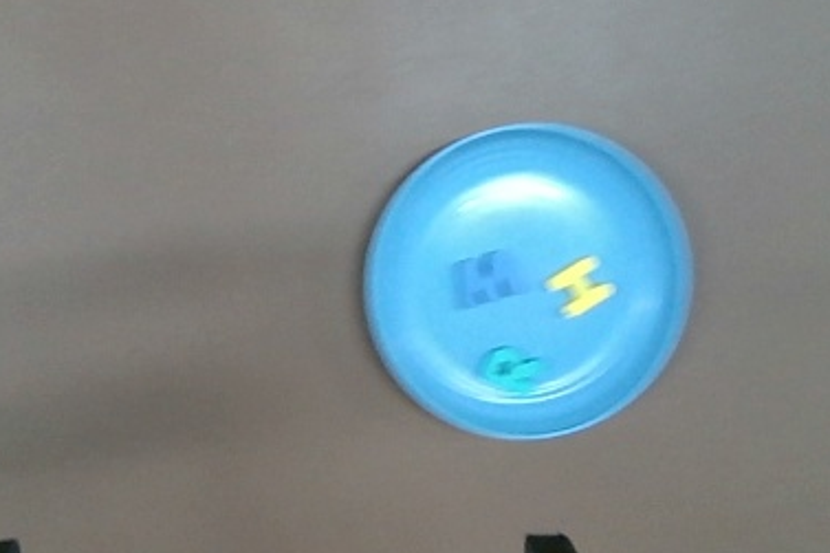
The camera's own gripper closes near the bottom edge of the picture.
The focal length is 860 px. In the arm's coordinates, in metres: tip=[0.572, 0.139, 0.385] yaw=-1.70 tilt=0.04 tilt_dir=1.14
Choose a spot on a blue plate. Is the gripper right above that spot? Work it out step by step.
Blue plate: pixel (531, 269)
Spot straight below the gripper: (335, 270)
Gap right in the picture ≈ 0.125 m
Gap up in the picture ≈ 0.000 m
Picture right, in the arm's axes = (cos(yaw), sin(yaw)) = (cos(-1.70), sin(-1.70)) = (-0.129, -0.992)
Picture up, in the arm's axes = (-sin(yaw), cos(yaw)) = (0.992, -0.129)
Move = gap right × picture right + gap up × picture up = 0.125 × (-0.129, -0.992) + 0.000 × (0.992, -0.129) = (-0.016, -0.124) m
Target = tip + move = (0.572, 0.139) + (-0.016, -0.124) = (0.556, 0.015) m
Distance to move = √((-0.016)² + (-0.124)²) = 0.125 m
Lined up (within 0.02 m)? 0.125 ≥ 0.02, so no
